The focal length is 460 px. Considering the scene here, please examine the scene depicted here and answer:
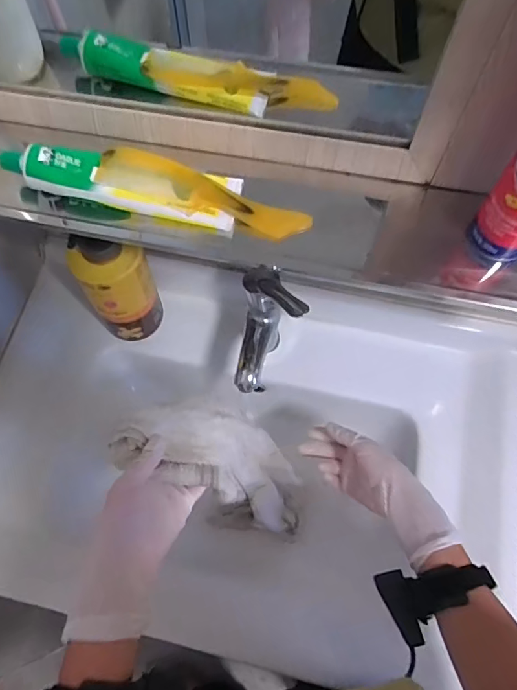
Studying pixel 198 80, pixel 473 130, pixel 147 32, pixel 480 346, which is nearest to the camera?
pixel 473 130

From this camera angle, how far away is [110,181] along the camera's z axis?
1.341ft

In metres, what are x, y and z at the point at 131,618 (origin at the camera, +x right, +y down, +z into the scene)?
(-0.103, 0.223, 0.356)

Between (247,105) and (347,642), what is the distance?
0.649 m

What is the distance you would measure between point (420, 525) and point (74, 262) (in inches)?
18.50

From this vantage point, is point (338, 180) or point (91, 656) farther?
point (338, 180)

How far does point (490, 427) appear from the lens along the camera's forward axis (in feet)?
1.995

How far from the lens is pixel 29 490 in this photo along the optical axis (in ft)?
1.899

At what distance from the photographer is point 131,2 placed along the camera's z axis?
0.846 meters

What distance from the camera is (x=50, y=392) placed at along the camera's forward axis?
631 millimetres

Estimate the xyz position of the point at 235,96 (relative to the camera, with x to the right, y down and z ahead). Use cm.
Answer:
(-2.3, -23.4, 45.6)

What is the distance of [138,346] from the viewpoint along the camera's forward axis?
27.44 inches

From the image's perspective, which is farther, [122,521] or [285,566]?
[285,566]

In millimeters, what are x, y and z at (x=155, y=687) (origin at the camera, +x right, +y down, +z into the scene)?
(-80, 268, 338)

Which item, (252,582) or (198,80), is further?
(252,582)

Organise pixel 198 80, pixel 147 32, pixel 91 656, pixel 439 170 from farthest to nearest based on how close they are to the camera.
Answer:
pixel 147 32
pixel 198 80
pixel 439 170
pixel 91 656

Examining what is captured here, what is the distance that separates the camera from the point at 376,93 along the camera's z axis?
49.4cm

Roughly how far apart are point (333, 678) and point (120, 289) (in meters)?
0.566

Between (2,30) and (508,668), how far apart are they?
725 millimetres

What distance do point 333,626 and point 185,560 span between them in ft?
0.723

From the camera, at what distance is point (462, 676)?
0.401m

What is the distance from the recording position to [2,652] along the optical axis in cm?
78.4

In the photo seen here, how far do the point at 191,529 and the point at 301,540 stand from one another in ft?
0.529
